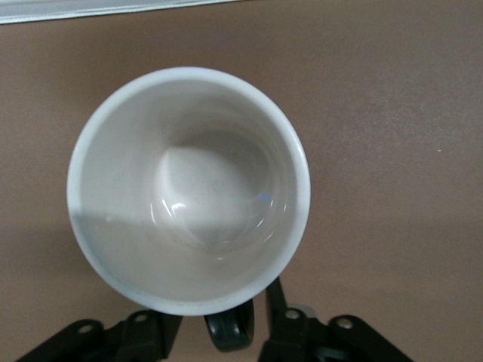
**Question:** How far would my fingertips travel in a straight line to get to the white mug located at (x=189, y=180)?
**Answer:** I estimate 6.5 cm.

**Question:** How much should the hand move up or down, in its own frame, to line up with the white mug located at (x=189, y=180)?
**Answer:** Go 5.9 cm up.

